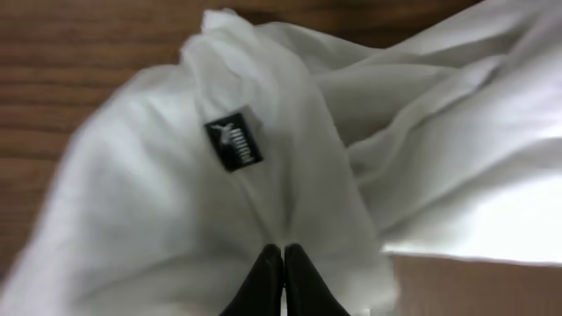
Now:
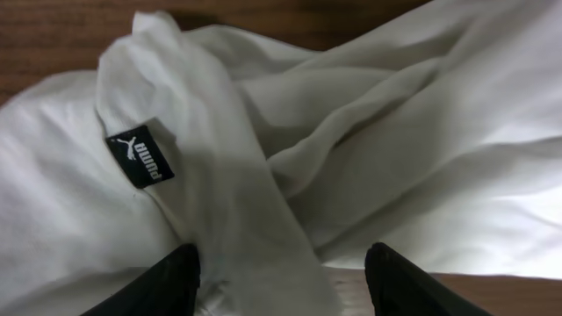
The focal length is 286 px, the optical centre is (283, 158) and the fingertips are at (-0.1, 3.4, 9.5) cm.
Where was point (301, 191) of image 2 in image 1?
[373, 179]
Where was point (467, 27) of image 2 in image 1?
[529, 26]
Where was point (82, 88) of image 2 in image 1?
[179, 80]
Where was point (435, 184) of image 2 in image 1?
[490, 175]
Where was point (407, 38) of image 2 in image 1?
[467, 35]
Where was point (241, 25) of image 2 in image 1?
[299, 21]
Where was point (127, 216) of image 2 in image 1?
[218, 197]
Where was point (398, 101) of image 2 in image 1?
[463, 97]
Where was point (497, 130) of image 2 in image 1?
[554, 126]
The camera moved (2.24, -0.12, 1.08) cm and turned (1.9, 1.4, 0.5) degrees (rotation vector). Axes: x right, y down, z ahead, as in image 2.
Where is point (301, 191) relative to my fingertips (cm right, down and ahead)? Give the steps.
Same point in image 1: (373, 179)
Lens distortion: small
Corrected for the turn = (373, 179) rotated by (-1.9, -1.4, -0.5) degrees = (366, 188)
Shift in x = 366 - 301 = 65 px
Pixels from centre = 366 - 283 = 83 px
Depth = (focal length * move right - pixels from centre * move ahead) / shift = (286 * 2.24 - 83 * 1.08) / 65 = (640.64 - 89.64) / 65 = 551 / 65 = 8.5 cm
Right of the camera = (x - centre x) * depth / focal length = (301 - 283) * 8.5 / 286 = 0.5 cm
Down from the camera = (y - centre y) * depth / focal length = (191 - 158) * 8.5 / 286 = 1.0 cm
Offset = (right, down, depth) - fingertips = (0.5, 1.0, 8.5) - (-0.1, 3.4, 9.5) = (0.6, -2.4, -1.0) cm
Between the fingers? no
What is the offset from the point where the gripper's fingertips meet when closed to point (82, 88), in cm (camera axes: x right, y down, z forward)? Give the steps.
Same point in image 1: (179, 80)
Lens distortion: small
Corrected for the turn = (179, 80) rotated by (-1.9, -1.4, -0.5) degrees = (171, 90)
Shift in x = 171 - 82 = 89 px
Pixels from centre = 171 - 283 = -112 px
Depth = (focal length * move right - pixels from centre * move ahead) / shift = (286 * 2.24 - (-112) * 1.08) / 89 = (640.64 - (-120.96)) / 89 = 761.6 / 89 = 8.6 cm
Right of the camera = (x - centre x) * depth / focal length = (82 - 283) * 8.6 / 286 = -6.0 cm
Down from the camera = (y - centre y) * depth / focal length = (88 - 158) * 8.6 / 286 = -2.1 cm
Offset = (right, down, depth) - fingertips = (-6.0, -2.1, 8.6) - (-0.1, 3.4, 9.5) = (-5.9, -5.5, -0.9) cm
Between the fingers? no
